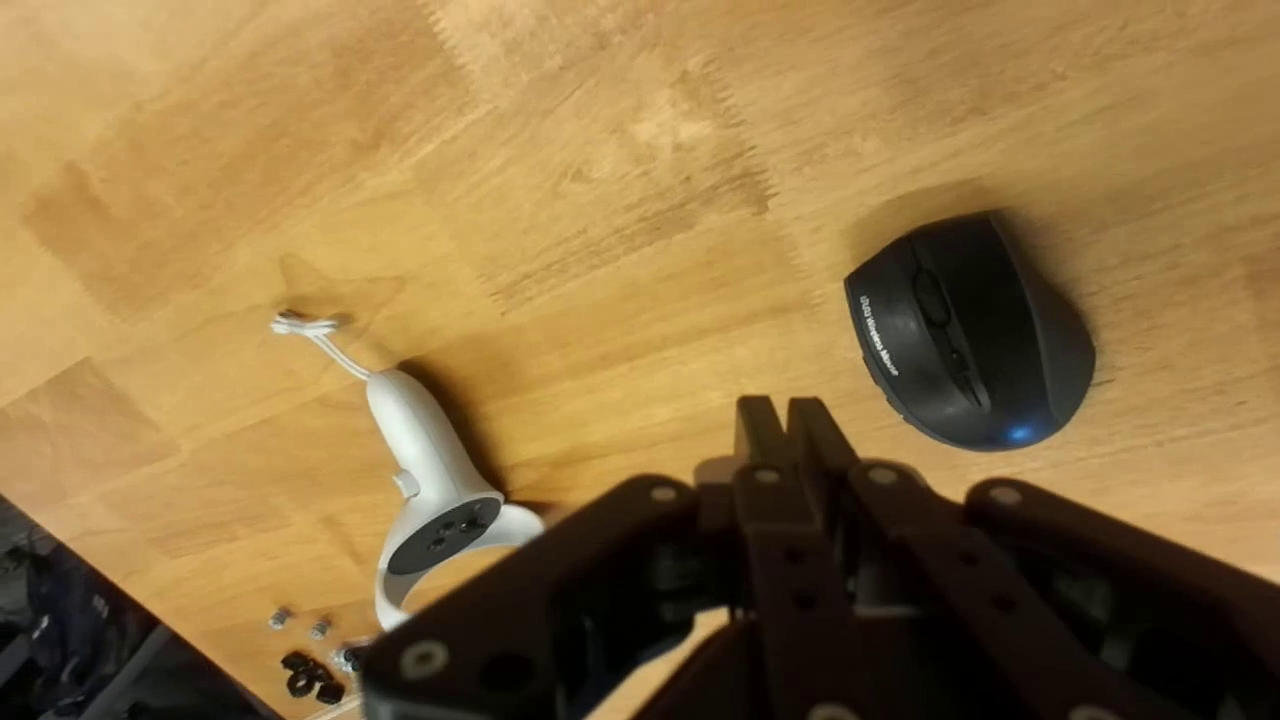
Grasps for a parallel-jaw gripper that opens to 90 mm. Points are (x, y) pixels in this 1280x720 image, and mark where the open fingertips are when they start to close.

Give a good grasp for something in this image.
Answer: [[358, 477], [448, 594]]

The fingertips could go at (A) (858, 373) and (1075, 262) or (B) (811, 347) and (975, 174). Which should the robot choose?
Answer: A

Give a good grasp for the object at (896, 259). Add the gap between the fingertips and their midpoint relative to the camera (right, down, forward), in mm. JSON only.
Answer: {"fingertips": [[862, 380], [1075, 259]], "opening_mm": 86, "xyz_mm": [116, -14, 269]}

